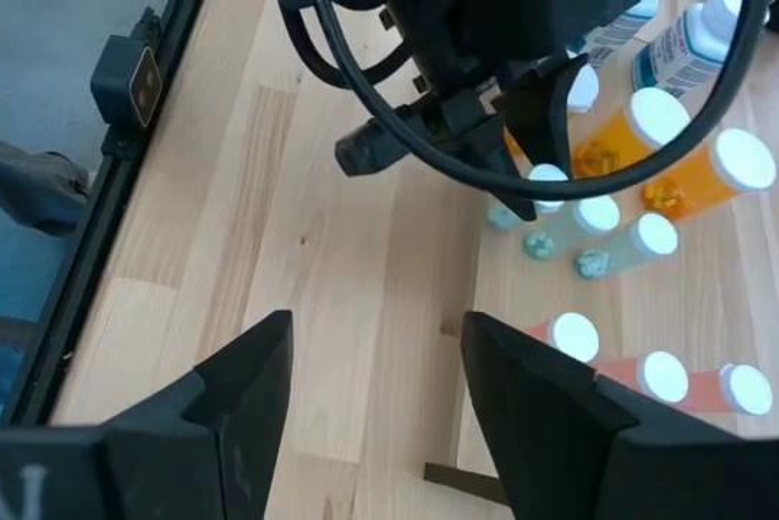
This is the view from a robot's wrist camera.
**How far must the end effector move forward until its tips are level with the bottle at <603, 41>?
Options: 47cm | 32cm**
32cm

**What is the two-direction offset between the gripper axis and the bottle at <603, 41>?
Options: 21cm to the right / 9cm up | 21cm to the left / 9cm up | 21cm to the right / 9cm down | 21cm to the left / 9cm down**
21cm to the right / 9cm up

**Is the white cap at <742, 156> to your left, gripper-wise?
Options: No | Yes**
No

